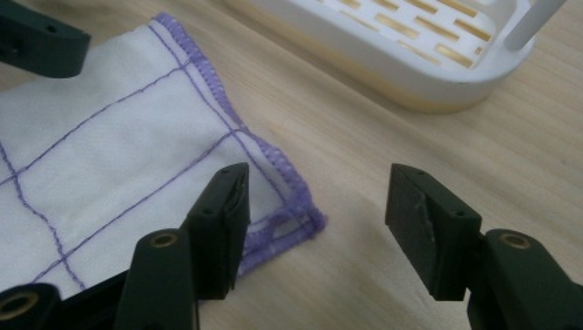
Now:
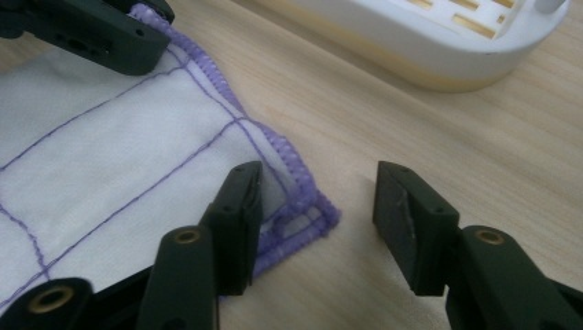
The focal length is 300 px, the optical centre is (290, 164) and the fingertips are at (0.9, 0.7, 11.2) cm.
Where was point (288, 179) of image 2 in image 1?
[284, 188]
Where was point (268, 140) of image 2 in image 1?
[263, 153]
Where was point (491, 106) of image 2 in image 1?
[468, 128]
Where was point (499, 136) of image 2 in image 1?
[473, 155]
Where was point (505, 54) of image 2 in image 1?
[476, 84]
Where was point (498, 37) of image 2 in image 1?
[474, 68]
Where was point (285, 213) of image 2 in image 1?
[282, 215]
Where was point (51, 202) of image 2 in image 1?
[69, 199]
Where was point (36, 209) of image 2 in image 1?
[56, 205]
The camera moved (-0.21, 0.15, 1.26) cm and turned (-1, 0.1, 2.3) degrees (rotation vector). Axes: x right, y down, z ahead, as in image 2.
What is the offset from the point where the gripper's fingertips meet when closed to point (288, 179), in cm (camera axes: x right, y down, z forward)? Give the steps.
Same point in image 1: (284, 188)
Lens distortion: small
Corrected for the turn = (284, 188) rotated by (1, -0.1, -2.3) degrees = (284, 183)
Parallax in x = 284 - 288 = -4 px, too small to triangulate
Depth by eye ~ 9.1 cm
Right of the camera = (x - centre x) * depth / focal length = (288 - 290) * 9.1 / 300 = -0.1 cm
Down from the camera = (y - centre y) * depth / focal length = (179 - 164) * 9.1 / 300 = 0.5 cm
From the fingertips = (right, down, depth) - fingertips = (-0.1, 0.5, 9.1) - (0.9, 0.7, 11.2) = (-1.0, -0.2, -2.1) cm
Would the fingertips close on that exact spot? yes
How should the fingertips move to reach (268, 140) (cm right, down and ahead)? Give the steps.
Same point in image 1: (263, 153)
Lens distortion: small
Corrected for the turn = (263, 153) rotated by (1, -0.1, -2.3) degrees = (262, 149)
Parallax in y = 149 - 140 = 9 px, too small to triangulate
Depth by eye ~ 9.3 cm
Right of the camera = (x - centre x) * depth / focal length = (268 - 290) * 9.3 / 300 = -0.7 cm
Down from the camera = (y - centre y) * depth / focal length = (140 - 164) * 9.3 / 300 = -0.7 cm
From the fingertips = (right, down, depth) - fingertips = (-0.7, -0.7, 9.3) - (0.9, 0.7, 11.2) = (-1.6, -1.4, -1.9) cm
Would the fingertips close on that exact spot? no
